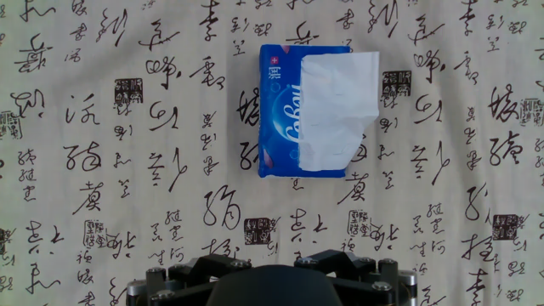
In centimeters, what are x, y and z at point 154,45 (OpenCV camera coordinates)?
(-13.7, -12.8, 43.7)

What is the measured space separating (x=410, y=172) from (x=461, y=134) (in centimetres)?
7.1

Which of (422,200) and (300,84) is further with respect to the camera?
(422,200)

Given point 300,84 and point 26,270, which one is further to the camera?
point 26,270

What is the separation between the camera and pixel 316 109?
1.275 ft

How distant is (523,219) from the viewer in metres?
0.449

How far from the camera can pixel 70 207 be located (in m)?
0.439

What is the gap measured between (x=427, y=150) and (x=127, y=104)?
13.71 inches

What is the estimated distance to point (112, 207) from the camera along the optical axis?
0.440 metres

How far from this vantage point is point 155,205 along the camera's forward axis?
1.448ft

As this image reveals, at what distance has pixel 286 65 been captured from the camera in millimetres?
394

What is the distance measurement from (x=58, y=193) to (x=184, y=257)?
6.32 inches

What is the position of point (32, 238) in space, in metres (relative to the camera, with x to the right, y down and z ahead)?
(-0.276, 0.091, 0.438)

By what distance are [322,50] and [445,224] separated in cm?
24.5

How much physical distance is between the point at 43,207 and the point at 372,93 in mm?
385

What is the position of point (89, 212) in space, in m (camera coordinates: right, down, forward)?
(-0.211, 0.062, 0.439)

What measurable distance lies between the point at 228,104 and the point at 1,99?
0.257 metres

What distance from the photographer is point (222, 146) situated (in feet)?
1.450

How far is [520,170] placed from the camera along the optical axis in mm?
448

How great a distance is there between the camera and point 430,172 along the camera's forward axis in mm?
446

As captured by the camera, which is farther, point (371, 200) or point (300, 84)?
point (371, 200)
